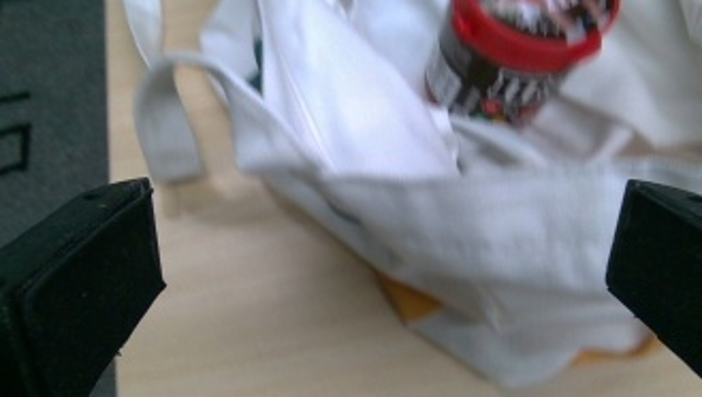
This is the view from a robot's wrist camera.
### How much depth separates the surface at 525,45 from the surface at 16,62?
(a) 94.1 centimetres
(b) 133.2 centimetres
a

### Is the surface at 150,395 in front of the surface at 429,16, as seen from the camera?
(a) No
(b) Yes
b

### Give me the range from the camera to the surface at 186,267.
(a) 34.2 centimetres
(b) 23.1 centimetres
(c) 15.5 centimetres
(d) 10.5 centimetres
b

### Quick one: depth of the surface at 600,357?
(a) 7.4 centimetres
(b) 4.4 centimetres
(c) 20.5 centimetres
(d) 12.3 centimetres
c

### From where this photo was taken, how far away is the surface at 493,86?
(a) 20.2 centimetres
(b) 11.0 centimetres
a

